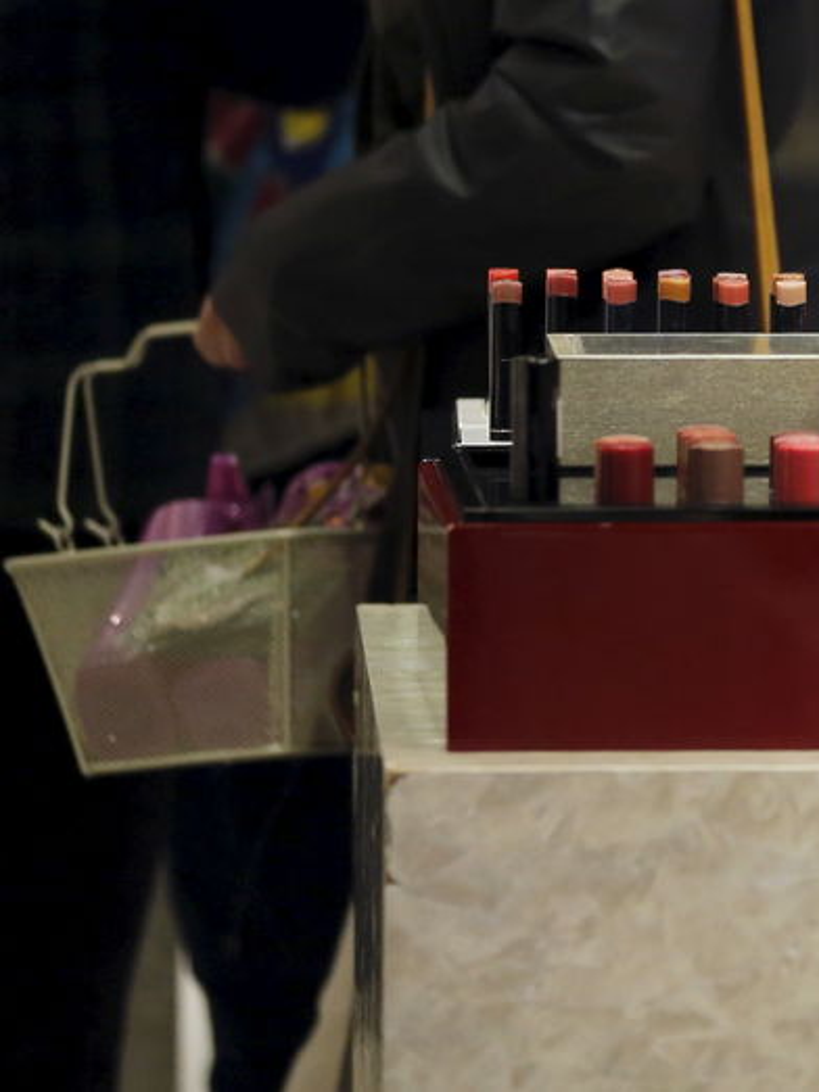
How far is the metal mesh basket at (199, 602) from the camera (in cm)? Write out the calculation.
Opposite edges: (188, 320), (188, 768)
Physical size ≈ 21.8 cm
Size in the image = 768 − 320 = 448 px
Focal length ≈ 10370 px
Distance = focal length × physical size / size in the image = 10370 × 21.8 / 448 = 504.6 cm
